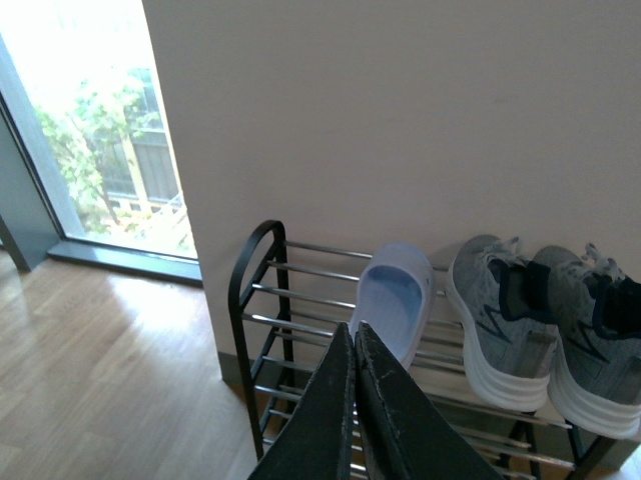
From where this photo was taken, how far away is the grey sneakers located at (546, 320)?
Answer:
~0.36 metres
Give me the depth of the surface at (575, 76).
Answer:
~0.47 metres
What's the camera's distance to the surface at (63, 135)?
Answer:
~1.34 metres
The surface at (133, 305) is how far from the camera?
Answer:
~1.34 metres
